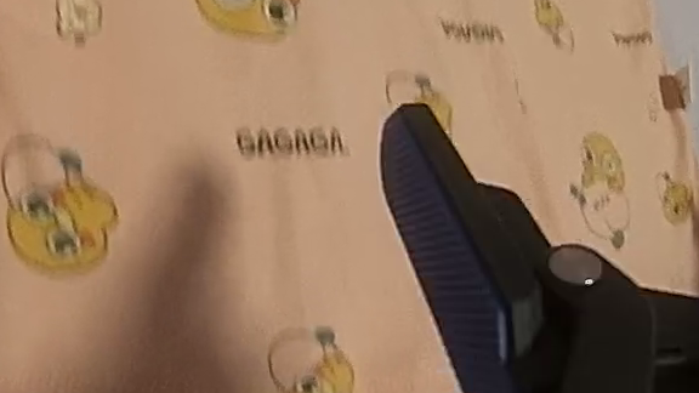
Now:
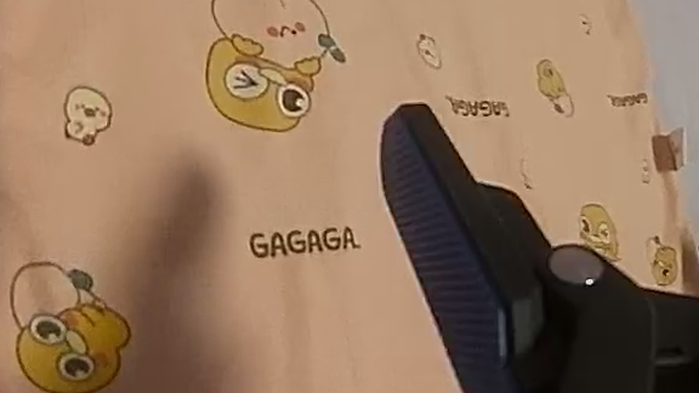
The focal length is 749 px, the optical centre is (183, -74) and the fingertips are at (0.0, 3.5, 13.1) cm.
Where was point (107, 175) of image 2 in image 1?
[96, 72]
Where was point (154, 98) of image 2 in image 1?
[143, 3]
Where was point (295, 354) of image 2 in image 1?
[283, 252]
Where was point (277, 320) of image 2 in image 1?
[264, 217]
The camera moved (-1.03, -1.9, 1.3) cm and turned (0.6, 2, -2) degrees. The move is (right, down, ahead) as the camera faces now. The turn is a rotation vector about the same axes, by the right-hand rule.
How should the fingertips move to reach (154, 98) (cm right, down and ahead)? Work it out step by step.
Match in image 1: (143, 3)
Lens distortion: small
Corrected for the turn = (143, 3) rotated by (-0.6, -2, 2) degrees = (114, 9)
Disparity in y = 9 - 98 = -89 px
Pixels from centre = 9 - (-74) = 83 px
Depth = (focal length * move down - pixels from centre * move ahead) / disparity = (749 * (-1.9) - 83 * 1.3) / (-89) = (-1423.1 - 107.9) / (-89) = -1531 / (-89) = 17.2 cm
Right of the camera = (x - centre x) * depth / focal length = (154 - 183) * 17.2 / 749 = -0.7 cm
Down from the camera = (y - centre y) * depth / focal length = (98 - (-74)) * 17.2 / 749 = 3.9 cm
Offset = (right, down, depth) - fingertips = (-0.7, 3.9, 17.2) - (0.0, 3.5, 13.1) = (-0.7, 0.4, 4.1) cm
Between the fingers? no
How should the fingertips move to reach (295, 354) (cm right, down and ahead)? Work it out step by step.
Match in image 1: (283, 252)
Lens distortion: too large to triangulate
Estimated depth ~ 14.8 cm
Right of the camera ~ 2.5 cm
Down from the camera ~ 9.7 cm
Offset = (right, down, depth) - fingertips = (2.5, 9.7, 14.8) - (0.0, 3.5, 13.1) = (2.5, 6.2, 1.7) cm
Between the fingers? no
